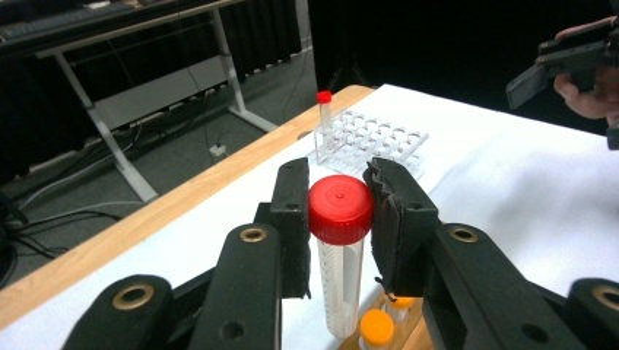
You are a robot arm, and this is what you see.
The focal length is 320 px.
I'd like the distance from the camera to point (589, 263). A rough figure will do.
345 mm.
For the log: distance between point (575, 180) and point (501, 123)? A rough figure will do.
163 mm.
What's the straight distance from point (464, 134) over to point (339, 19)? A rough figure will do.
1186 mm.
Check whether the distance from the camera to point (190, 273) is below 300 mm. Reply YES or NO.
NO.
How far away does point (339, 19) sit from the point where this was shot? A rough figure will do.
1519 mm.
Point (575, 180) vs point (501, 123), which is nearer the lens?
Point (575, 180).
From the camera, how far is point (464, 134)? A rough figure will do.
554 mm.
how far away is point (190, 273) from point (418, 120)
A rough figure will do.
477 mm.
